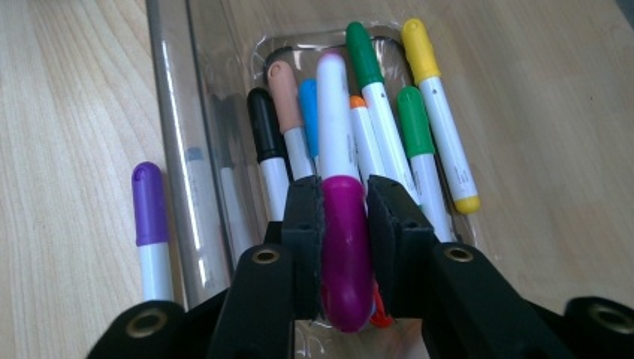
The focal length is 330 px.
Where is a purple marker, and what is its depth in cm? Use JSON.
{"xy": [150, 213], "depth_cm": 17.8}
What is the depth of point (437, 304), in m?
0.068
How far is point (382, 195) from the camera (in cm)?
8.8
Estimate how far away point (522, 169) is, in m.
0.226
